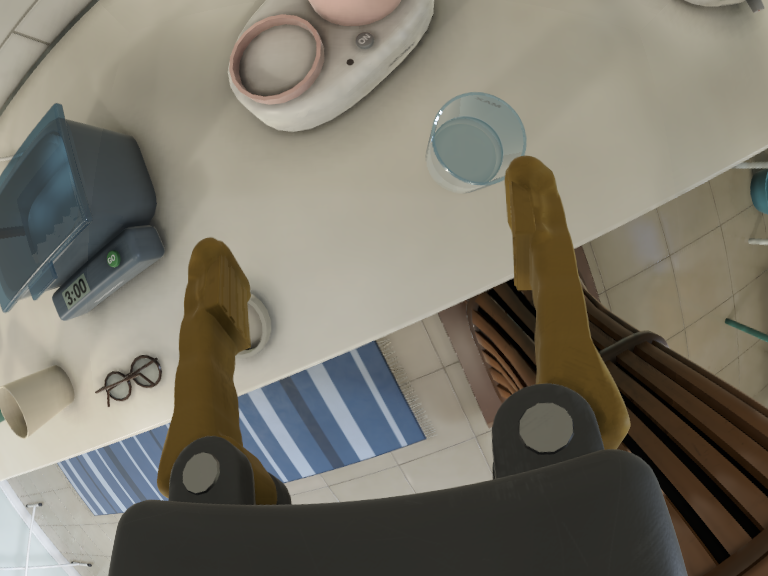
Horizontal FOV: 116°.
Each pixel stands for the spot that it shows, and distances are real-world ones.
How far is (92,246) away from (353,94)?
270mm

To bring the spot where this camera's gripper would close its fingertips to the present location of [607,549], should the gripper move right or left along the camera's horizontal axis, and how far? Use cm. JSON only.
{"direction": "right", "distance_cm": 3.1}

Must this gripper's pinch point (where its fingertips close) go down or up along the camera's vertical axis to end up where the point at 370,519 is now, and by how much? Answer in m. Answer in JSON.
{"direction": "down", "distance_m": 0.051}

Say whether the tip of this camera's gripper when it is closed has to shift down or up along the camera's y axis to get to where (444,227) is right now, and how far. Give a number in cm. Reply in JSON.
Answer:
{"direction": "up", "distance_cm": 2.9}

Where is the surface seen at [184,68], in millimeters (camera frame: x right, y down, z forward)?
(-201, -221, 299)

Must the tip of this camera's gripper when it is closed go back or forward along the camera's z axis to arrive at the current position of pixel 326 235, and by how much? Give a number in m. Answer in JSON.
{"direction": "forward", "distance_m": 0.188}

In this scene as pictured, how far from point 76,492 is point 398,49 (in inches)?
108.47

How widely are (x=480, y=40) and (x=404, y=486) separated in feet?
4.667

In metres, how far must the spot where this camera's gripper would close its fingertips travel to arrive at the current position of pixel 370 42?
0.188

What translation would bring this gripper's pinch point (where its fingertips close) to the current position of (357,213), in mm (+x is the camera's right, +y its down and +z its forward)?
(-16, -41, 183)

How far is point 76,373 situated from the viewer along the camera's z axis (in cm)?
38.0

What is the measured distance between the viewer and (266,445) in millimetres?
1311

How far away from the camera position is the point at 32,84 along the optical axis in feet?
1.008

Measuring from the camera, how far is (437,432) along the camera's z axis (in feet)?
4.107

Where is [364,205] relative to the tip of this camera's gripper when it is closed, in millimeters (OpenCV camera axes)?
(-10, -48, 181)

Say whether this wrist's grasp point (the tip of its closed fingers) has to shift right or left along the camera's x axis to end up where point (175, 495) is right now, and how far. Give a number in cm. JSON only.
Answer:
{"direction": "left", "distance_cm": 3.5}

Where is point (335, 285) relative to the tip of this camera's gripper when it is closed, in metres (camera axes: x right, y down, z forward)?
(-0.036, 0.020, 0.196)

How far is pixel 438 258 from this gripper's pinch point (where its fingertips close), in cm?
19.3

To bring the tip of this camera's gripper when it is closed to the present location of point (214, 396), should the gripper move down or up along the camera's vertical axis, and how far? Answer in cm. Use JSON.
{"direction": "down", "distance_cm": 4.9}

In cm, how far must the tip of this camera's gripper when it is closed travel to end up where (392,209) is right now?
18.6
